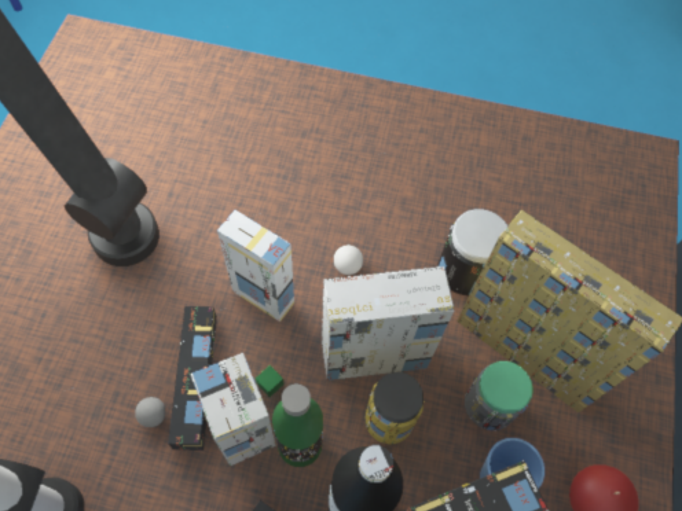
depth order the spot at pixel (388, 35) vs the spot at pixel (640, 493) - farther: The spot at pixel (388, 35).
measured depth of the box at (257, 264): 33.9in.
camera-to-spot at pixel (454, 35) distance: 82.7in.
